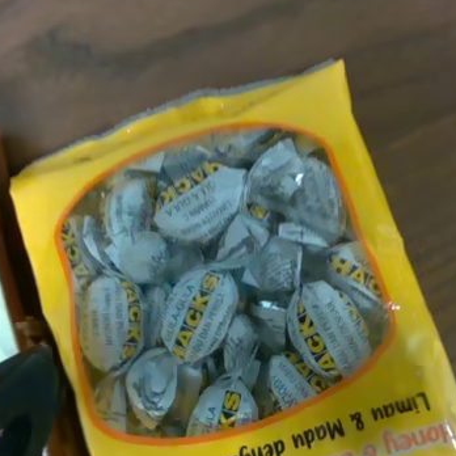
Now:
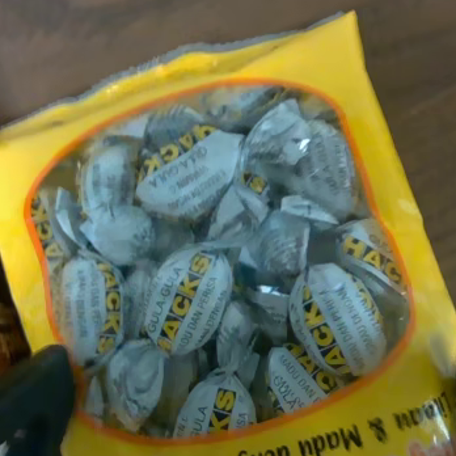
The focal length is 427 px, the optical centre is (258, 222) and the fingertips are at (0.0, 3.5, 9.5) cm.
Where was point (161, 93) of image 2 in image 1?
[176, 134]
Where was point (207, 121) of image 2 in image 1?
[215, 157]
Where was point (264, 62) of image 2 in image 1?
[263, 106]
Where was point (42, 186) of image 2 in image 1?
[71, 214]
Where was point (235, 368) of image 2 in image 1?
[239, 374]
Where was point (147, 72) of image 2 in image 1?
[162, 114]
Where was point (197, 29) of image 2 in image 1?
[205, 73]
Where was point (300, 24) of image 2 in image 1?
[298, 68]
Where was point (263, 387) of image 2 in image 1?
[265, 389]
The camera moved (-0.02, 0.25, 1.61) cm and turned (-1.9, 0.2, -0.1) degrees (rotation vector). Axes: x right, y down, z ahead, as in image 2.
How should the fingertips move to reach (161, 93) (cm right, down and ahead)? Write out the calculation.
Same point in image 1: (176, 134)
Lens distortion: small
With the camera's turn undone = (176, 134) rotated by (1.9, -0.2, 0.1) degrees = (174, 119)
Shift in y = 119 - 93 = 26 px
Pixels from centre = 119 - 222 = -103 px
Depth = (focal length * move down - pixels from centre * move ahead) / shift = (427 * 0.25 - (-103) * 1.61) / 26 = (106.75 - (-165.83)) / 26 = 272.58 / 26 = 10.5 cm
Right of the camera = (x - centre x) * depth / focal length = (161 - 258) * 10.5 / 427 = -2.4 cm
Down from the camera = (y - centre y) * depth / focal length = (93 - 222) * 10.5 / 427 = -3.2 cm
From the fingertips = (right, down, depth) - fingertips = (-2.4, -3.2, 10.5) - (0.0, 3.5, 9.5) = (-2.4, -6.7, 1.0) cm
Between the fingers? no
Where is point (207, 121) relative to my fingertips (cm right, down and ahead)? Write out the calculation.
Same point in image 1: (215, 157)
Lens distortion: small
With the camera's turn undone = (215, 157) rotated by (1.9, -0.2, 0.1) degrees = (213, 142)
Shift in y = 142 - 121 = 21 px
Pixels from centre = 142 - 222 = -80 px
Depth = (focal length * move down - pixels from centre * move ahead) / shift = (427 * 0.25 - (-80) * 1.61) / 21 = (106.75 - (-128.8)) / 21 = 235.55 / 21 = 11.2 cm
Right of the camera = (x - centre x) * depth / focal length = (207 - 258) * 11.2 / 427 = -1.3 cm
Down from the camera = (y - centre y) * depth / focal length = (121 - 222) * 11.2 / 427 = -2.6 cm
From the fingertips = (right, down, depth) - fingertips = (-1.3, -2.6, 11.2) - (0.0, 3.5, 9.5) = (-1.3, -6.1, 1.7) cm
Between the fingers? no
